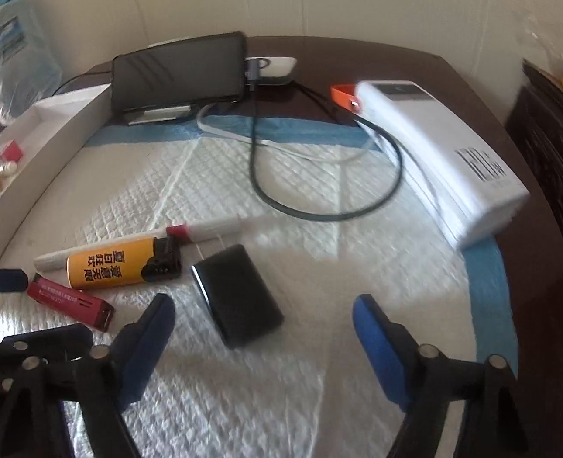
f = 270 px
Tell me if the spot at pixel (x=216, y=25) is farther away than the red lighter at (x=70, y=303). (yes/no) yes
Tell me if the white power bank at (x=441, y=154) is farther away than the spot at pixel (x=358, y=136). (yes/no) no
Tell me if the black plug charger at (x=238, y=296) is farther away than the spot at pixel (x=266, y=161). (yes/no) no
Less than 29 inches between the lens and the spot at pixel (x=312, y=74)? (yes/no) yes
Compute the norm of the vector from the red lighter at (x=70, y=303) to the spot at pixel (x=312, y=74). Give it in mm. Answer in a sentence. The real-world distance between the red lighter at (x=70, y=303) and the spot at pixel (x=312, y=74) is approximately 336 millimeters.
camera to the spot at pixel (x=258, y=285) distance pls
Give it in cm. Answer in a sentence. The estimated depth of the spot at pixel (x=258, y=285) from the camera is 11.8 centimeters.
